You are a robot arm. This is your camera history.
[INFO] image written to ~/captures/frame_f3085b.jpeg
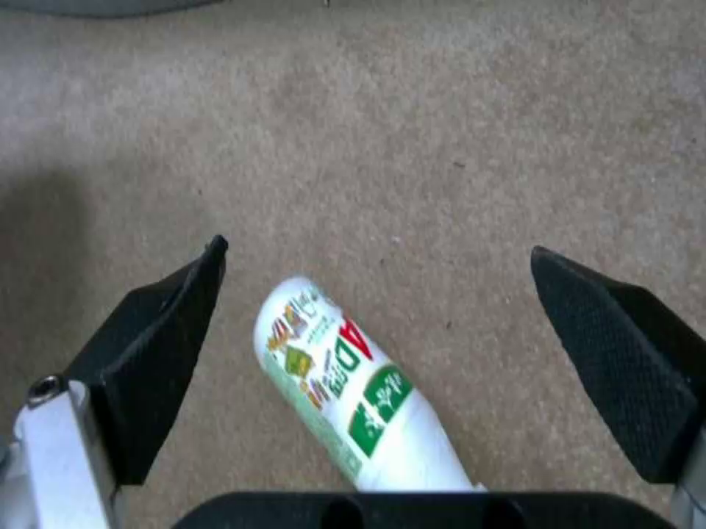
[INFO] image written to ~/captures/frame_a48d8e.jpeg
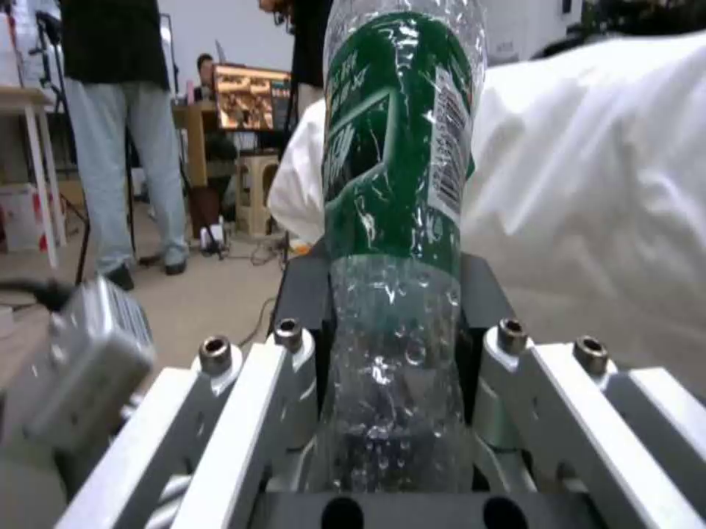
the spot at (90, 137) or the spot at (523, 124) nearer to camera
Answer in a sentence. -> In the comparison between the spot at (90, 137) and the spot at (523, 124), the closer to the camera is the spot at (523, 124).
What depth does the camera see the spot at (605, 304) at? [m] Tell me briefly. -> The depth of the spot at (605, 304) is 0.258 metres.
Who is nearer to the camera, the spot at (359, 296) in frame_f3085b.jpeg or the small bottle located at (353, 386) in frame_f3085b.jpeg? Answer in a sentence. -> Looking at the spot at (359, 296) in frame_f3085b.jpeg and the small bottle located at (353, 386) in frame_f3085b.jpeg, the camera sits closer to the small bottle located at (353, 386) in frame_f3085b.jpeg.
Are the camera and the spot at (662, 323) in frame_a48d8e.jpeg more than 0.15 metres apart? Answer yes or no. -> yes
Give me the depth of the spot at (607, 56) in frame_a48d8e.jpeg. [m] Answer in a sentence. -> The spot at (607, 56) in frame_a48d8e.jpeg has a depth from the camera of 0.263 metres.
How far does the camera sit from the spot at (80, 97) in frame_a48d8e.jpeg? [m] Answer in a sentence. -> The spot at (80, 97) in frame_a48d8e.jpeg lies at roughly 1.437 metres from the camera.
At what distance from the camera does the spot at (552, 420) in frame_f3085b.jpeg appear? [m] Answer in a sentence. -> By my estimate, the spot at (552, 420) in frame_f3085b.jpeg is 0.203 metres from the camera.
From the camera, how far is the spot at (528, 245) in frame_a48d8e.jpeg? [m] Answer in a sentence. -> The depth of the spot at (528, 245) in frame_a48d8e.jpeg is 0.287 metres.
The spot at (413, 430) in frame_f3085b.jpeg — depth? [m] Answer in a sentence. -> Seen from the camera, the spot at (413, 430) in frame_f3085b.jpeg lies at a depth of 0.165 metres.
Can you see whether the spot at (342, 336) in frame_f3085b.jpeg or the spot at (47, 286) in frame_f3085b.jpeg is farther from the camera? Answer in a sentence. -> Comparing the spot at (342, 336) in frame_f3085b.jpeg with the spot at (47, 286) in frame_f3085b.jpeg, the object at greater depth is the spot at (47, 286) in frame_f3085b.jpeg.
